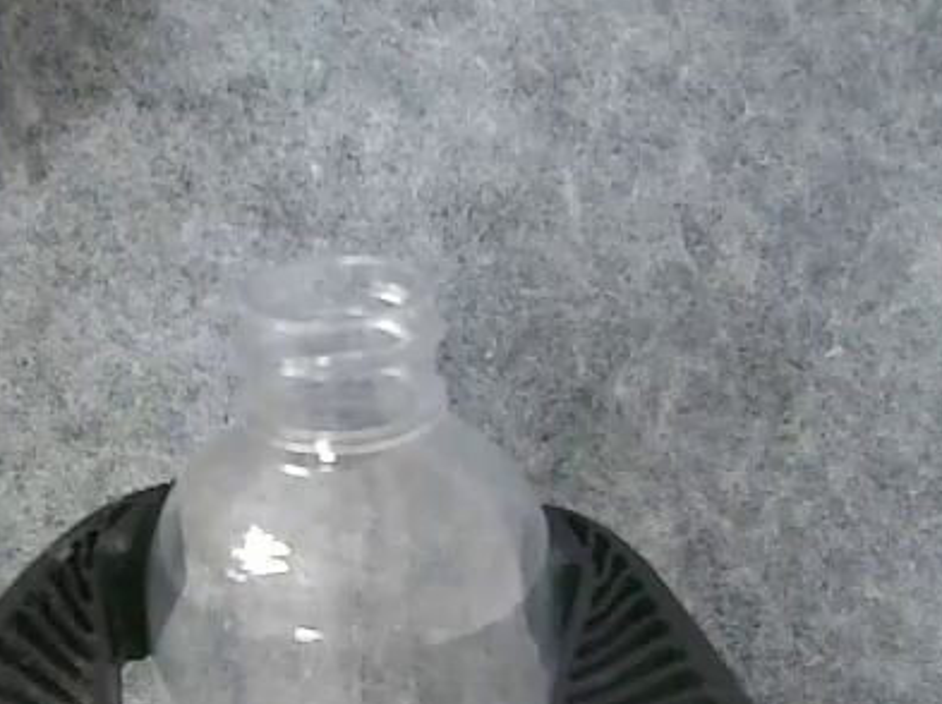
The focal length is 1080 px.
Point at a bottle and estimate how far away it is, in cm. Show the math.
Pixel: (353, 602)
Opposite edges: (149, 593), (550, 593)
Size in pixels = 550 - 149 = 401 px
Actual size ≈ 4.5 cm
Distance from the camera = focal length * actual size / size in pixels = 1080 * 4.5 / 401 = 12.1 cm
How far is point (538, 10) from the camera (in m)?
0.21
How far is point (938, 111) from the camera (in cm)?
21.5
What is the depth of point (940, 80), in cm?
21.6
